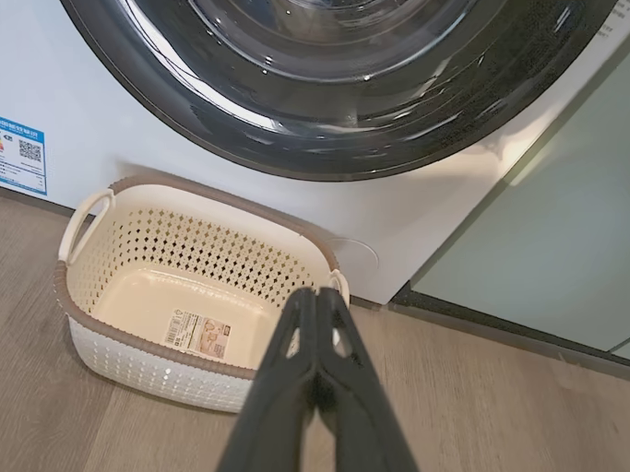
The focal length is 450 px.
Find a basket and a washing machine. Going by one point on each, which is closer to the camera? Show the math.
Basket: pixel (186, 264), depth: about 63.7 cm
Washing machine: pixel (322, 61), depth: about 44.9 cm
Comparison: 44.9 < 63.7
Closer: washing machine
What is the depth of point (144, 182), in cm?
54.5
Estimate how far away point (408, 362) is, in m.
0.705
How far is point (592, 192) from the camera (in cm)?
53.5
